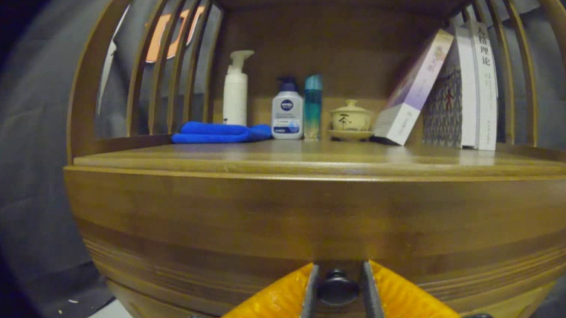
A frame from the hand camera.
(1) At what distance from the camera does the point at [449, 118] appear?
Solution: ~31.5 cm
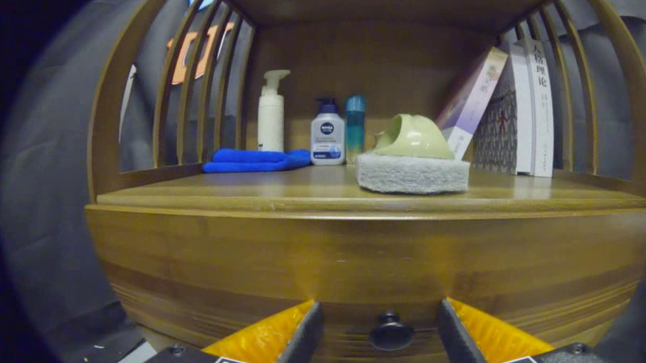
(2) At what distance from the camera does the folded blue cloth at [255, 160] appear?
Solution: ~36.1 cm
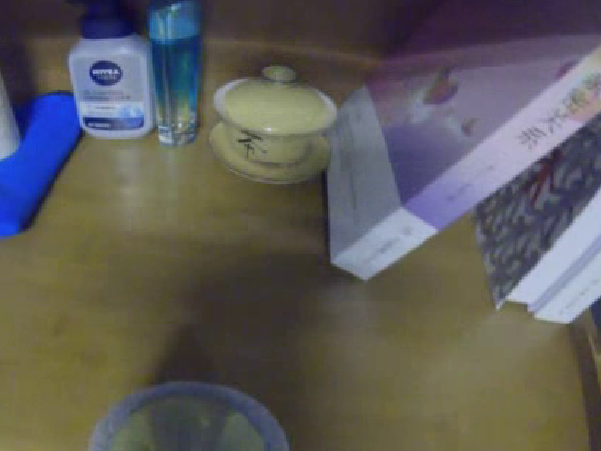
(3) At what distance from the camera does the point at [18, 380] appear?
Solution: ~19.5 cm
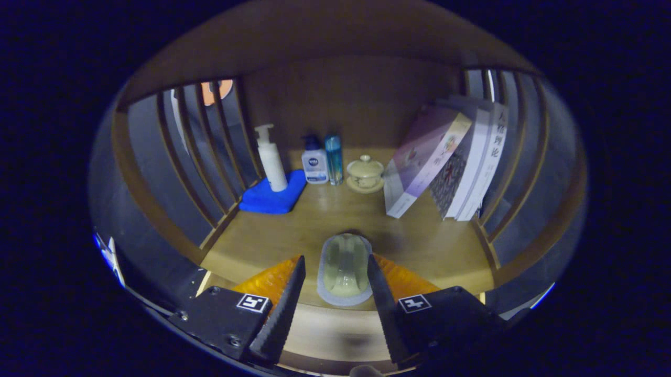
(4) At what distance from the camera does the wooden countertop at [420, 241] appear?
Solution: ~25.1 cm
